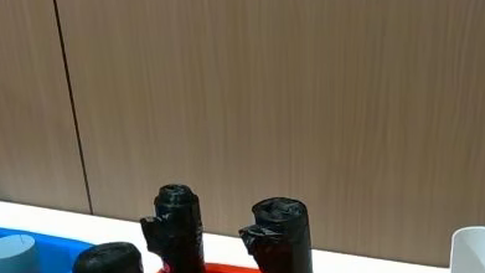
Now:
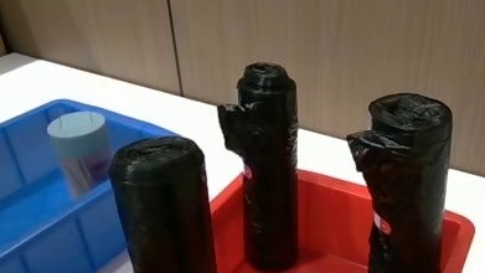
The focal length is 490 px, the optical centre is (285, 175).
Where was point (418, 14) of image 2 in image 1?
[284, 136]
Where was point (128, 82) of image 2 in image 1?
[38, 207]
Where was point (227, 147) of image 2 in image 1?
[149, 249]
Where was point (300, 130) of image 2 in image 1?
[204, 233]
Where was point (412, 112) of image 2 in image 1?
[281, 209]
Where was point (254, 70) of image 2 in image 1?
[166, 189]
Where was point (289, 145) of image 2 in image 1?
[197, 243]
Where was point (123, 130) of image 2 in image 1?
[51, 248]
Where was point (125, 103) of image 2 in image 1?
[39, 226]
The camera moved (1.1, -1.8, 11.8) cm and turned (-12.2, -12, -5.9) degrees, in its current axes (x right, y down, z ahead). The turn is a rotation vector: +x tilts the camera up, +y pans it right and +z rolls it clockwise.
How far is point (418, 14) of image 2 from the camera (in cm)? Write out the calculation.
Match in image 1: (284, 136)
Lens distortion: small
Without the rotation = (284, 136) rotated by (12.2, 12, 5.9) degrees = (400, 31)
Parallax in x = 400 - 418 = -18 px
Pixels from centre = 400 - 285 = 115 px
Depth = (focal length · move right - pixels from centre · move ahead) / parallax = (490 · 1.1 - 115 · 11.8) / (-18) = (539 - 1357) / (-18) = -818 / (-18) = 45.4 cm
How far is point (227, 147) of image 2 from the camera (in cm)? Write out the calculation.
Match in image 1: (149, 249)
Lens distortion: small
Without the rotation = (149, 249) rotated by (12.2, 12, 5.9) degrees = (254, 135)
Parallax in x = 254 - 227 = 27 px
Pixels from centre = 254 - 285 = -31 px
Depth = (focal length · move right - pixels from centre · move ahead) / parallax = (490 · 1.1 - (-31) · 11.8) / 27 = (539 - (-365.8)) / 27 = 904.8 / 27 = 33.5 cm
